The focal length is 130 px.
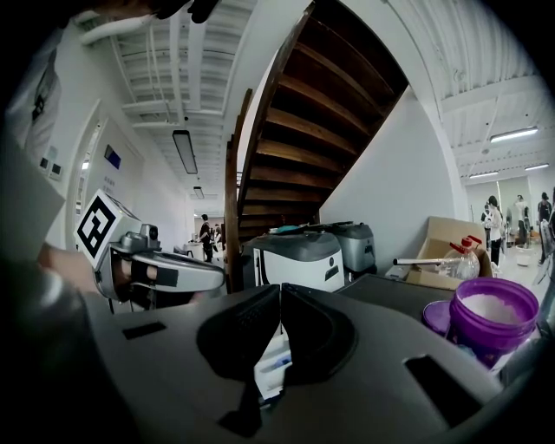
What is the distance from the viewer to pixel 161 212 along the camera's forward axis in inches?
83.29

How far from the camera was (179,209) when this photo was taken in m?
3.08

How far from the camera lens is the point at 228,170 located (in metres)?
1.54

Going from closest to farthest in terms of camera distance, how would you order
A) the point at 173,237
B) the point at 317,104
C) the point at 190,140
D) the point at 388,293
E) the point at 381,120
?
the point at 388,293
the point at 317,104
the point at 381,120
the point at 190,140
the point at 173,237

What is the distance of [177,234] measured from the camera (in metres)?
2.91

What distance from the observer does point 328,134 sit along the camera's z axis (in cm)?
111.3

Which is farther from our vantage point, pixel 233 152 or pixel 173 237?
pixel 173 237

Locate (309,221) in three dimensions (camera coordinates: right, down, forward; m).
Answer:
(0.488, 0.028, 2.223)

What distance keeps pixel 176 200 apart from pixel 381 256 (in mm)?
4307

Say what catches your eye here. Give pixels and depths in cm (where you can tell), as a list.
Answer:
- tub (490,316)
- drawer (273,365)
- wooden staircase (303,105): 84.5 cm
- machine (299,261): 60.3 cm

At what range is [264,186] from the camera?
1.49m

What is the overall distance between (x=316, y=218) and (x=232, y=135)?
68.98 inches

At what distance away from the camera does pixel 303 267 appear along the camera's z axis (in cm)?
60.0

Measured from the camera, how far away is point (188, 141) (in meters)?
1.29

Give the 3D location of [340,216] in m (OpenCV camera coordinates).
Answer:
(0.814, -0.049, 1.701)

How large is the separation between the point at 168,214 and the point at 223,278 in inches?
132.89

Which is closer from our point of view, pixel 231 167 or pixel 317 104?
pixel 317 104

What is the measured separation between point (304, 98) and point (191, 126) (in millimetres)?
1588
